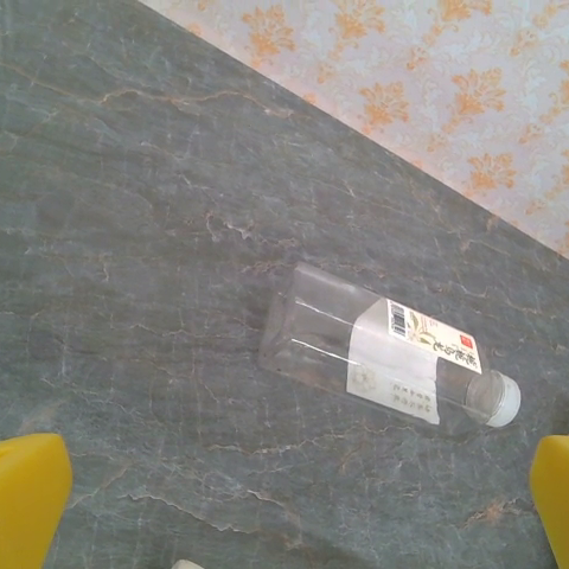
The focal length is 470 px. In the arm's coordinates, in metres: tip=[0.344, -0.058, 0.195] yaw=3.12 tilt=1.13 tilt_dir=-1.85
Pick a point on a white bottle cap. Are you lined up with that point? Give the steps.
White bottle cap: pixel (509, 406)
Spot straight below the gripper: (133, 549)
Gap right in the picture: about 0.238 m
Gap up in the picture: about 0.097 m
Picture right, in the arm's axes = (cos(yaw), sin(yaw)) = (cos(3.12), sin(3.12)) = (-1.000, 0.022)
Picture up, in the arm's axes = (-sin(yaw), cos(yaw)) = (-0.022, -1.000)
Move = gap right * picture right + gap up * picture up = 0.238 * (-1.000, 0.022) + 0.097 * (-0.022, -1.000) = (-0.240, -0.092) m
Target = tip + move = (0.344, -0.058) + (-0.240, -0.092) = (0.104, -0.150) m
Length of the move = sqrt((-0.240)^2 + (-0.092)^2) = 0.257 m
Lined up (within 0.02 m)? 0.257 >= 0.02, so no
